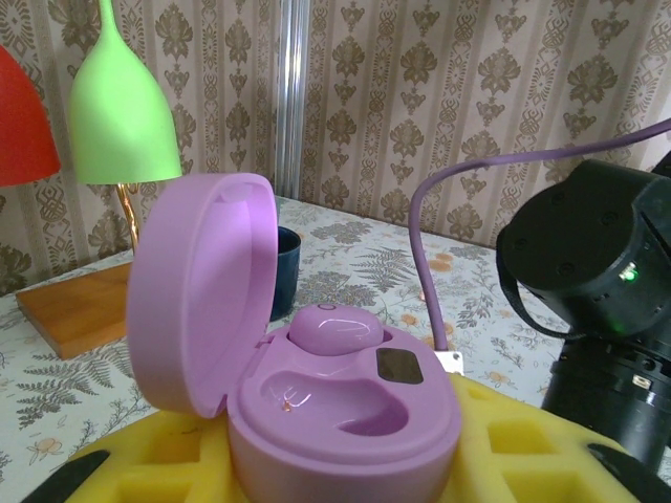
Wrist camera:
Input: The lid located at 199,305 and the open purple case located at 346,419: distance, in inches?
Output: 1.3 inches
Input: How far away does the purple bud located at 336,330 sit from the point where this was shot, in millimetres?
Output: 86 millimetres
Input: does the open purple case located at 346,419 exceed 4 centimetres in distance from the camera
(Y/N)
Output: Y
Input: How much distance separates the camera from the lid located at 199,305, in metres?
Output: 0.071 metres
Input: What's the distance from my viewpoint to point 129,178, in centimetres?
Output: 31.9 centimetres
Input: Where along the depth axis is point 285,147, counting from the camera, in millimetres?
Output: 887 millimetres
